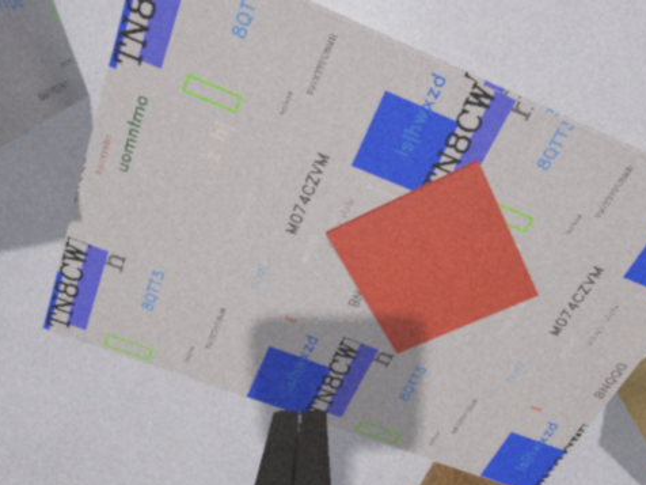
Prompt: By how much should the gripper move forward to bring its tips level with the tile located at x=434, y=258 in millimetres?
Response: 59

Prompt: How far in front of the tool tip does the book located at x=322, y=148 sit along the gripper's axis, ignoring sideways offset in millimetres?
Response: 63

Prompt: Is the gripper's aim off the book located at x=322, y=148 by no more than 30 mm?
Response: no

Prompt: find the forward offset of the point at x=635, y=213 from the fingertips along the tool axis
In millimetres, please.
Response: 61

